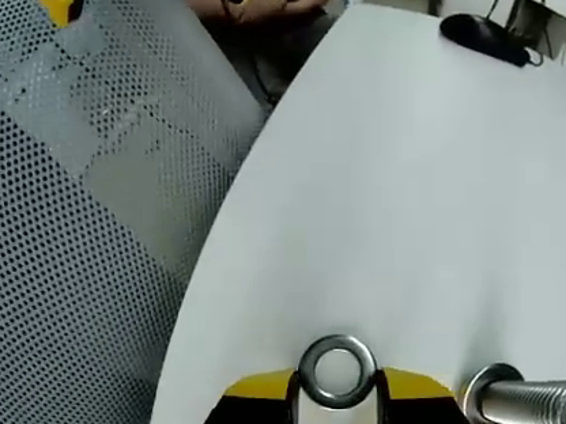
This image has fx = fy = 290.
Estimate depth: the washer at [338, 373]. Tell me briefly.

Close to 11.7 cm.

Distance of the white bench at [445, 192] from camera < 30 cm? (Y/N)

Y

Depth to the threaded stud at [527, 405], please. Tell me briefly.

I'd say 5.2 cm.

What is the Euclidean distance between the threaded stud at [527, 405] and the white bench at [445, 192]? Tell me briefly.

roughly 12.9 cm

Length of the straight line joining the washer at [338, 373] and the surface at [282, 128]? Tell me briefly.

I get 16.0 cm.

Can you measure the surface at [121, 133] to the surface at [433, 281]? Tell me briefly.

My estimate is 18.3 cm.

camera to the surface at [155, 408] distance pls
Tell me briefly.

Approximately 12.0 cm.

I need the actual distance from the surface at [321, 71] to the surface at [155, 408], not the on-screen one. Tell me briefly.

Estimated: 27.5 cm.

